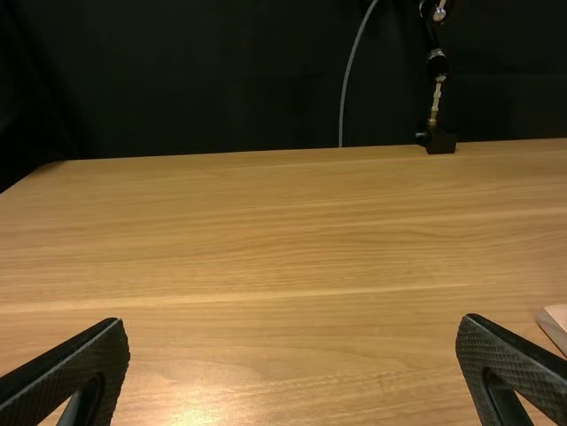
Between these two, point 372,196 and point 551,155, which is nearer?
point 372,196

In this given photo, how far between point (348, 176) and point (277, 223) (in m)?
0.16

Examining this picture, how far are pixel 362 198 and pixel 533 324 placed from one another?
0.23 metres

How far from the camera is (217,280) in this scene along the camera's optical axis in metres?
0.33

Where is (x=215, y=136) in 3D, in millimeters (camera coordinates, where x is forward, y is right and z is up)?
(689, -141, 149)

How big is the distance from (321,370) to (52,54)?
0.68 metres

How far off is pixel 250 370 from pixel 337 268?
0.13 meters

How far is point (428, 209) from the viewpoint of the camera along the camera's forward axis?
428 millimetres

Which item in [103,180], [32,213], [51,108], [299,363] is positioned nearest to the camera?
[299,363]

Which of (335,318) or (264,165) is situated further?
(264,165)

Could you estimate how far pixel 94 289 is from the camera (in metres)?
0.33

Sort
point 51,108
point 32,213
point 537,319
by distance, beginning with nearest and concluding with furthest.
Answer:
1. point 537,319
2. point 32,213
3. point 51,108

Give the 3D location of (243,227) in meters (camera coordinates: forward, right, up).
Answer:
(0.408, -0.051, -0.019)

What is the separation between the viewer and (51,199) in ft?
1.59

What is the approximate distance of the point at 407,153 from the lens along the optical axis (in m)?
0.58

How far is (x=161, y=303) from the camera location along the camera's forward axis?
30.7 cm

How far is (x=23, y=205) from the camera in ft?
1.55

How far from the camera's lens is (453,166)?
1.744 feet

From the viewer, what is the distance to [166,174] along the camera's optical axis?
54.4 cm

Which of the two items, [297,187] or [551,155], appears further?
[551,155]

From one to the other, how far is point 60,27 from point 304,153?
463 mm

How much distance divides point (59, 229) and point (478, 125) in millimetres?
764

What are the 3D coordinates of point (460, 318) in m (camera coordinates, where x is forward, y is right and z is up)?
(0.280, 0.141, -0.087)
